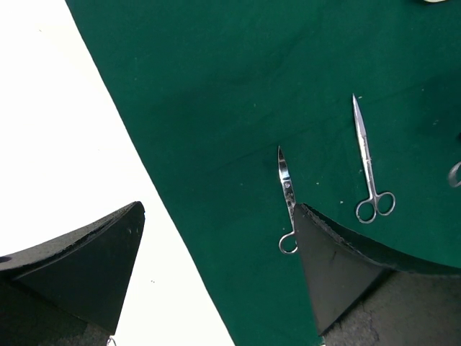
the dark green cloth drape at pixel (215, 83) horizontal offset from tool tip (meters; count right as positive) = -0.012
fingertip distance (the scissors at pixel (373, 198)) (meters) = 0.262
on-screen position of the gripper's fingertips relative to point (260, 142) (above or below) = below
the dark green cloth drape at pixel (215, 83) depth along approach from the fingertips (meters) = 0.169
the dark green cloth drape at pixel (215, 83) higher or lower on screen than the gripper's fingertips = higher
